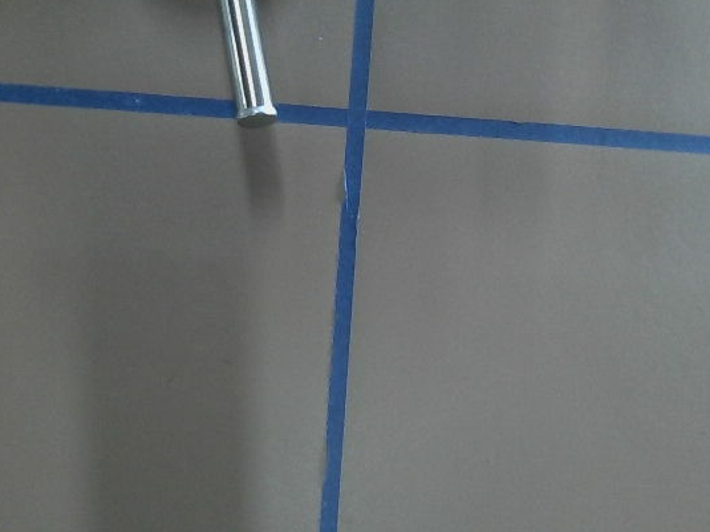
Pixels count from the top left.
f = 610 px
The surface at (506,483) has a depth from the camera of 34.6 cm.
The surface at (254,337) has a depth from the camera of 34.2 cm.
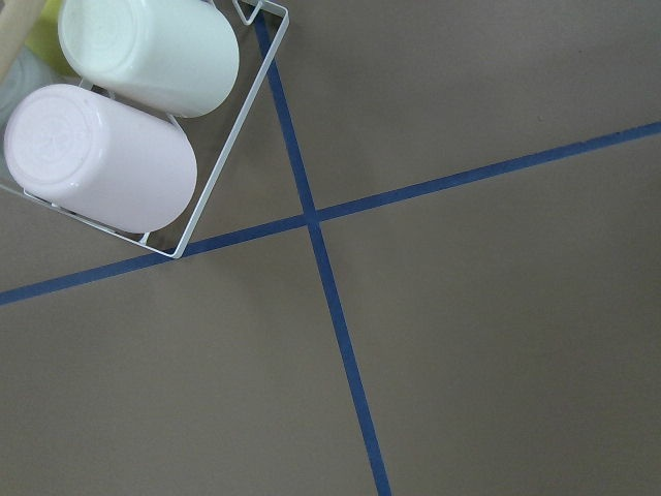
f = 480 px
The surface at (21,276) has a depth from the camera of 38.0 cm.
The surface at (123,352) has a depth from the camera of 37.3 cm.
